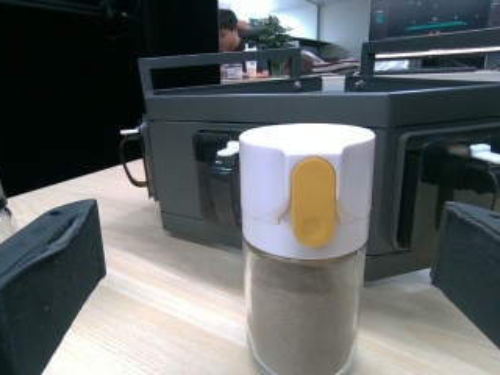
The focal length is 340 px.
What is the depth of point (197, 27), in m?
1.547
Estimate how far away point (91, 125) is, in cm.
147.1
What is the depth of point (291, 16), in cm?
451.9
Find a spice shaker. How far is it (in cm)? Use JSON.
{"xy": [307, 160], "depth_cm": 11.5}
